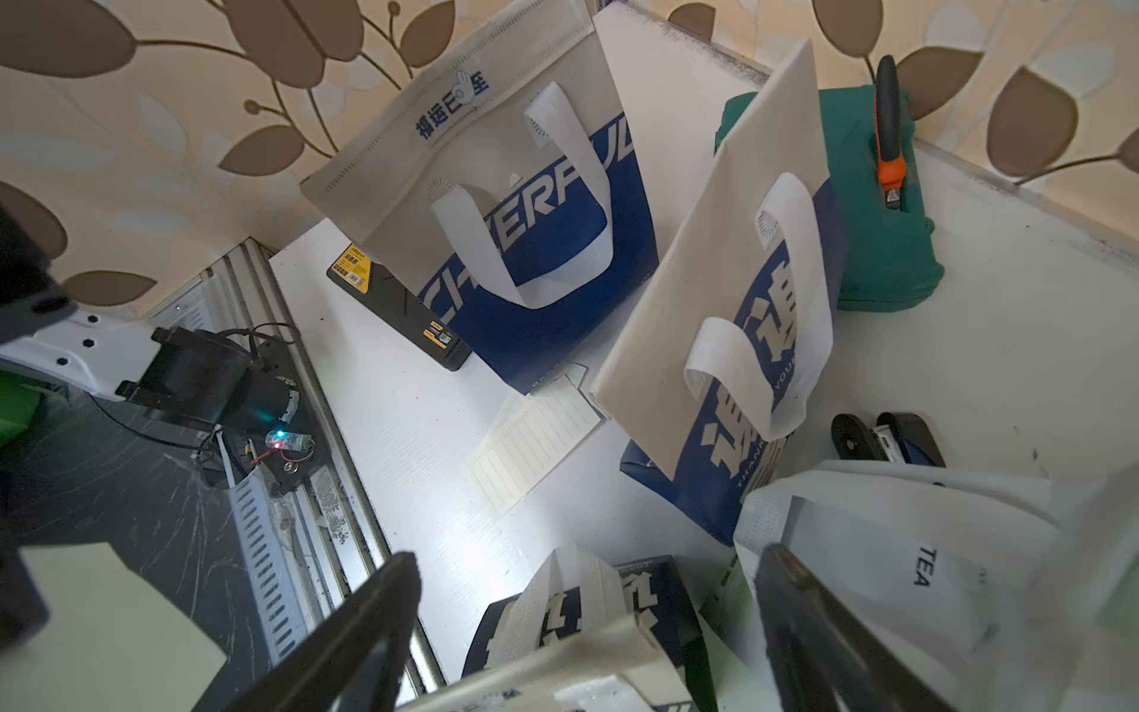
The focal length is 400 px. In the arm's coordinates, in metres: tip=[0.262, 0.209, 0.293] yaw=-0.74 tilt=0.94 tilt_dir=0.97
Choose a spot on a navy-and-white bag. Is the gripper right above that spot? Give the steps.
Navy-and-white bag: pixel (484, 188)
Where the gripper would land: (642, 564)
Offset right in the picture ~ -0.080 m
Offset up in the picture ~ 0.210 m
Picture right, in the arm's axes = (cos(yaw), sin(yaw)) = (cos(-0.74), sin(-0.74)) = (0.738, -0.674)
Picture up, in the arm's axes = (-sin(yaw), cos(yaw)) = (0.674, 0.738)
Move = offset right * picture right + offset up * picture up = -0.080 * (0.738, -0.674) + 0.210 * (0.674, 0.738) = (0.082, 0.209) m
New position = tip + move = (0.262, 0.209) + (0.082, 0.209) = (0.344, 0.418) m
Distance to move = sqrt(0.082**2 + 0.209**2) = 0.225 m
Lined up (within 0.02 m)? 0.225 >= 0.02, so no
